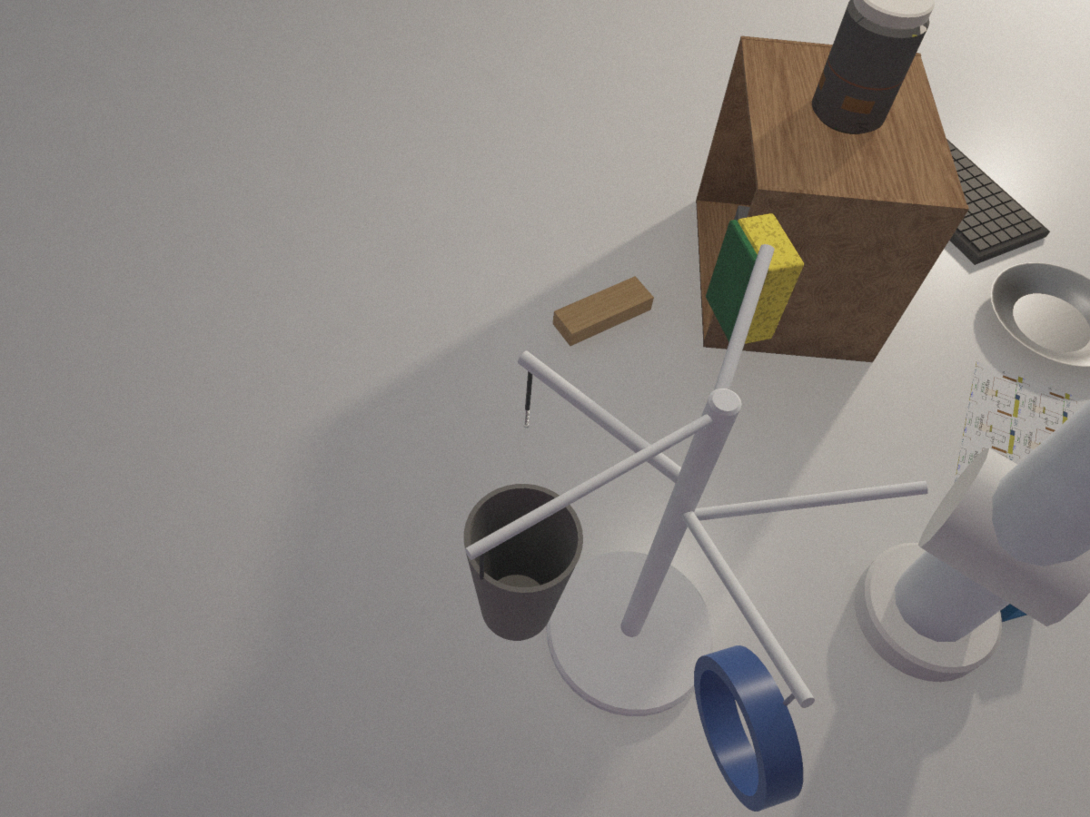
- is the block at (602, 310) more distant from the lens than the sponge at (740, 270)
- Yes.
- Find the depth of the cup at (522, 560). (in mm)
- 568 millimeters.
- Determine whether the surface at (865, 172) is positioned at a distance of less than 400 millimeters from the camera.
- No.
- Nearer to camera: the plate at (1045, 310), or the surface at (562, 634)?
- The surface at (562, 634).
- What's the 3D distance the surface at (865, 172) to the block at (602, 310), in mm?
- 318 millimeters.
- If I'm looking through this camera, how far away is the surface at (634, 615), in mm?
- 752 millimeters.
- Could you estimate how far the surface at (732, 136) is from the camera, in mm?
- 1061 millimeters.
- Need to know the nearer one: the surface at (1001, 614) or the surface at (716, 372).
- The surface at (1001, 614).
